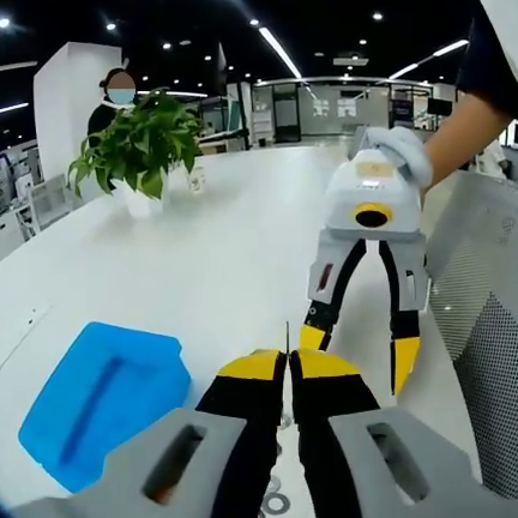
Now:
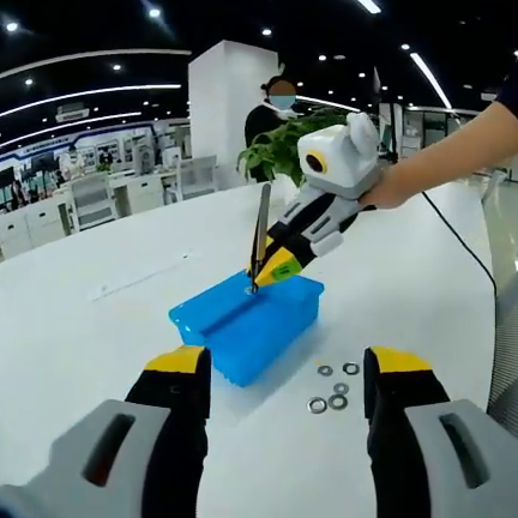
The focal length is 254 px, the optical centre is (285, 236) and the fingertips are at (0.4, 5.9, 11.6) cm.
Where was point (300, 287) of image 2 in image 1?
[152, 347]
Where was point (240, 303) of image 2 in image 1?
[92, 383]
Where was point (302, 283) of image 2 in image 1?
[152, 341]
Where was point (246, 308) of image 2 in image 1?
[103, 387]
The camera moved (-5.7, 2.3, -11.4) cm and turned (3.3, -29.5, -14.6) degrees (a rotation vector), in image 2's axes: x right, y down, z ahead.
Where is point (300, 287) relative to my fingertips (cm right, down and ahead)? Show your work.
Match in image 1: (152, 347)
Lens distortion: too large to triangulate
Depth by eye ≈ 34.4 cm
Right of the camera = (x − centre x) × depth ÷ focal length = (300 − 285) × 34.4 ÷ 254 = 2.0 cm
Down from the camera = (y − centre y) × depth ÷ focal length = (287 − 236) × 34.4 ÷ 254 = 6.9 cm
Offset = (right, down, depth) − fingertips = (2.0, 6.9, 34.4) − (0.4, 5.9, 11.6) = (1.6, 1.0, 22.8) cm
Between the fingers? no
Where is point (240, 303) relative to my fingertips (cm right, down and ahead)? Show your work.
Match in image 1: (92, 383)
Lens distortion: too large to triangulate
Depth by eye ≈ 36.2 cm
Right of the camera ≈ -6.7 cm
Down from the camera ≈ 10.0 cm
Offset = (right, down, depth) − fingertips = (-6.7, 10.0, 36.2) − (0.4, 5.9, 11.6) = (-7.1, 4.1, 24.6) cm
Between the fingers? no
